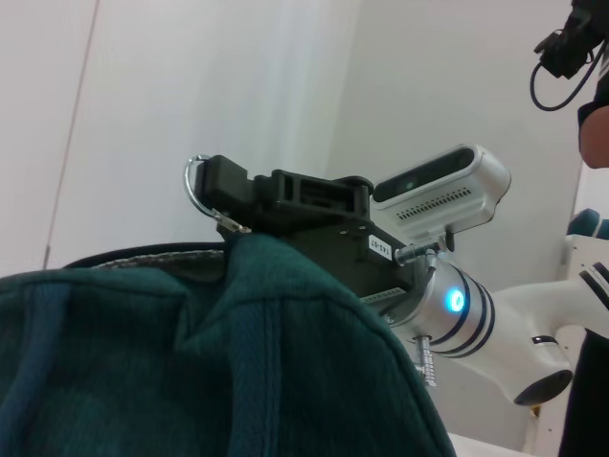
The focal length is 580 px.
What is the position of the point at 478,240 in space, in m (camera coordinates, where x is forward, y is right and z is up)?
(1.435, 0.424, -0.031)

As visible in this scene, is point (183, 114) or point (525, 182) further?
point (525, 182)

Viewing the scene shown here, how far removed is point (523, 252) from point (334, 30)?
69.5 cm

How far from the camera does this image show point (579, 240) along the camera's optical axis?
4.770 ft

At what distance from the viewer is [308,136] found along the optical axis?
4.215 feet

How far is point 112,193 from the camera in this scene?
2.151ft

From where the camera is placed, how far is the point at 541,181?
1.445 meters

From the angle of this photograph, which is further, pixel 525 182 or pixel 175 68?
pixel 525 182

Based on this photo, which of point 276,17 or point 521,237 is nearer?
point 276,17

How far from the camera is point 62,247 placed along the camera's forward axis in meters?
0.597

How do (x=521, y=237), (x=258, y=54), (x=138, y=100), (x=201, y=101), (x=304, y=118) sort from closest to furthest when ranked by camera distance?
1. (x=138, y=100)
2. (x=201, y=101)
3. (x=258, y=54)
4. (x=304, y=118)
5. (x=521, y=237)

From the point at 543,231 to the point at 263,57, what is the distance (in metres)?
0.857

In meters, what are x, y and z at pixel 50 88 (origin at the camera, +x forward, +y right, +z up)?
(0.532, -0.230, 0.127)

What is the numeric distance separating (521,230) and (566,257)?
12.0cm

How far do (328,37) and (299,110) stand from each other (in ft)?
0.654

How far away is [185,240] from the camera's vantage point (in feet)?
2.777

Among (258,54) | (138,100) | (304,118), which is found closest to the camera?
(138,100)

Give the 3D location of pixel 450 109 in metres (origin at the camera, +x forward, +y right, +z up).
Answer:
(1.424, 0.353, 0.288)

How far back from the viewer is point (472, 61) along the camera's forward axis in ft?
4.620

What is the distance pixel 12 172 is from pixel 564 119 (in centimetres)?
129.7

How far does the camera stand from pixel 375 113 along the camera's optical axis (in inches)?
56.38

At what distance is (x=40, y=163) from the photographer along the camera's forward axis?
0.541 m

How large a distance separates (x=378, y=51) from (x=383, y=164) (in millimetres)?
272
